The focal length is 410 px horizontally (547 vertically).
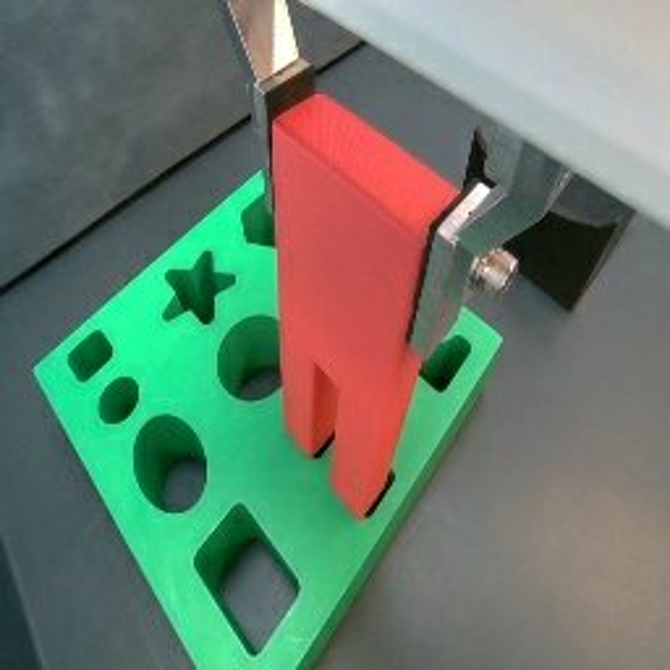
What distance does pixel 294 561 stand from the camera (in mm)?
217

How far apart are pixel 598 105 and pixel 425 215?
5.5cm

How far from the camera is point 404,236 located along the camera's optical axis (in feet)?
0.371

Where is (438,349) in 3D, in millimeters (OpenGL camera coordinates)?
(77, -6, -283)

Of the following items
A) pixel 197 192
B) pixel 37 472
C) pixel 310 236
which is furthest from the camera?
pixel 197 192

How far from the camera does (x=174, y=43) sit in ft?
1.421

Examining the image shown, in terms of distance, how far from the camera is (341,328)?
155 mm

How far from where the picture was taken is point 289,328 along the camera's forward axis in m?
0.184

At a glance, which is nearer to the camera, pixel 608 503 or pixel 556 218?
pixel 608 503

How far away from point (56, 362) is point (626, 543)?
0.388m

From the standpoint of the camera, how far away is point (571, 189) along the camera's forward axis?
0.382 meters

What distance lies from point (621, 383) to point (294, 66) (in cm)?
30.7

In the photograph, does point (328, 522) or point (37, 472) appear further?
point (37, 472)

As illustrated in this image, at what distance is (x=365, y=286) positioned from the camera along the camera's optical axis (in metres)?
0.134

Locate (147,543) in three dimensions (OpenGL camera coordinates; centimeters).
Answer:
(-9.9, -8.5, -22.5)

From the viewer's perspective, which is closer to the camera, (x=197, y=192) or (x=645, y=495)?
(x=645, y=495)

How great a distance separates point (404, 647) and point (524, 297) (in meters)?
0.234

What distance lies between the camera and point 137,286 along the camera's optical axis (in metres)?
0.309

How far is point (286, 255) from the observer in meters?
0.160

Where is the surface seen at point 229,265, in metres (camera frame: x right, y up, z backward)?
(-0.075, 0.041, -0.314)

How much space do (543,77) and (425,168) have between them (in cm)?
6.1

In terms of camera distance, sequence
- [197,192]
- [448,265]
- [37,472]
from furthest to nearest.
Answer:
[197,192]
[37,472]
[448,265]

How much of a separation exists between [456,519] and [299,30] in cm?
45.7
